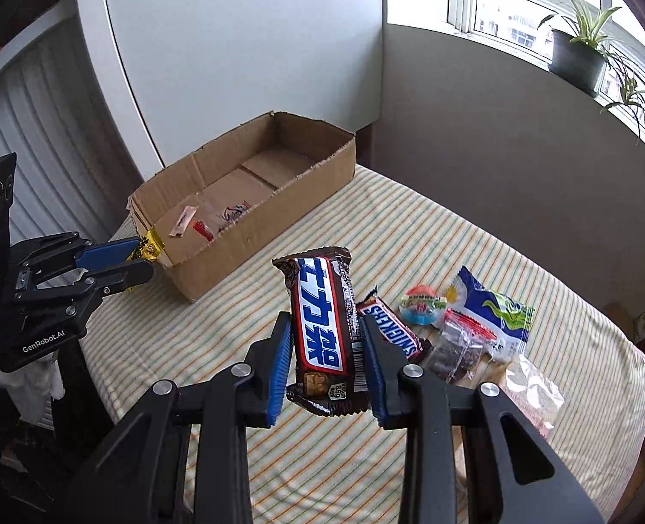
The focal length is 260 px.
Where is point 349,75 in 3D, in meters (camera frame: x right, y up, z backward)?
(0.065, 0.447, -0.513)

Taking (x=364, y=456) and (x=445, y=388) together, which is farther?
(x=364, y=456)

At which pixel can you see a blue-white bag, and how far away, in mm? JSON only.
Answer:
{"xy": [497, 313], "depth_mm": 194}

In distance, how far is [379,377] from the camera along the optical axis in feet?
0.259

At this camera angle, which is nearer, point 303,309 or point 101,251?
point 303,309

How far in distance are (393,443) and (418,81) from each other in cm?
74.1

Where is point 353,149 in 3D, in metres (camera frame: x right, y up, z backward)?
(0.036, 0.131, -0.283)

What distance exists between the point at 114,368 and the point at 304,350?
0.789ft

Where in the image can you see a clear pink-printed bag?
(531, 394)

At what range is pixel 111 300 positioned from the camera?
24.0cm

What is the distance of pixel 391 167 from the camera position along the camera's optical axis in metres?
0.806

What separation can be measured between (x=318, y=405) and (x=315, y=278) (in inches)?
2.19

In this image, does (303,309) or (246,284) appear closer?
(303,309)

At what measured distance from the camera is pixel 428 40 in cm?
42.6

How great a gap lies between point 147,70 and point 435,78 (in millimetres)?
624

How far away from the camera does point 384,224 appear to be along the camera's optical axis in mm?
283

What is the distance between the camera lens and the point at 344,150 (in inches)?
10.62

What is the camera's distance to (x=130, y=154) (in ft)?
0.901

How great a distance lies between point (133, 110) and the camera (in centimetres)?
24.0
